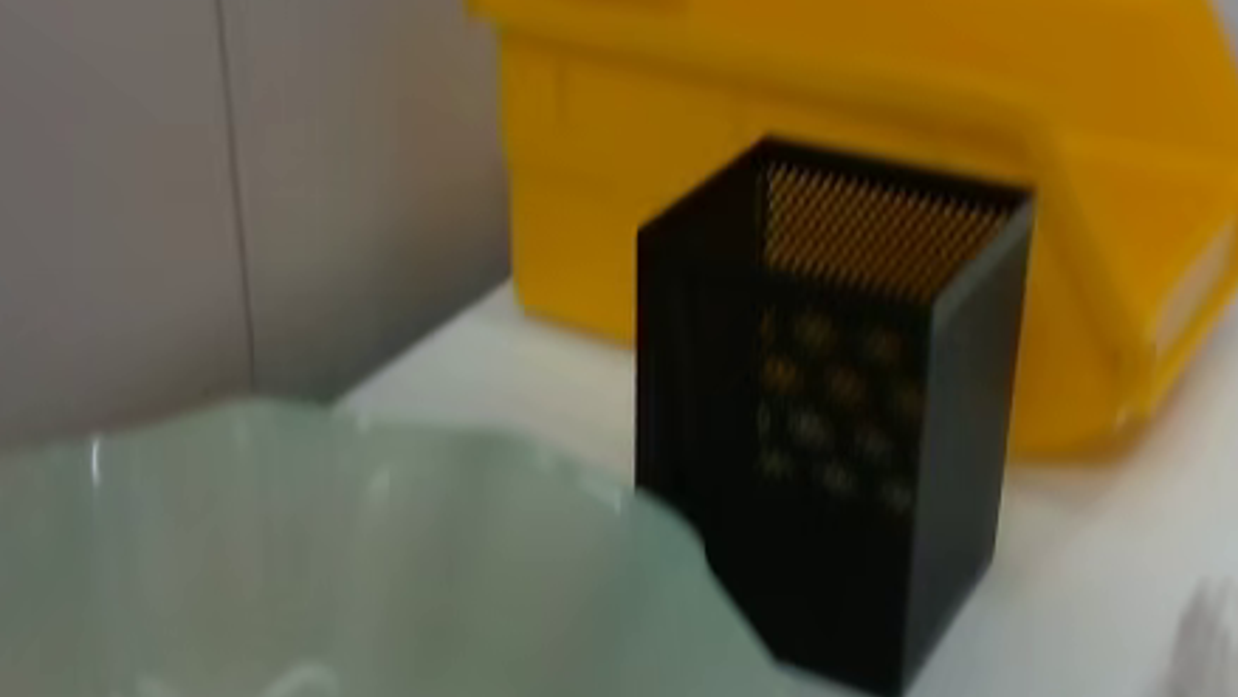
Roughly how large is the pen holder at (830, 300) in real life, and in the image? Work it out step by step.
Physical span ≈ 12.3 cm
Edge pixels: (785, 657), (845, 156)
Span in the image = √((845 - 785)² + (657 - 156)²) = 505 px
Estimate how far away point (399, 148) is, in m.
0.58
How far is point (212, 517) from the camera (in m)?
0.41
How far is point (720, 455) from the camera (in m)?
0.39
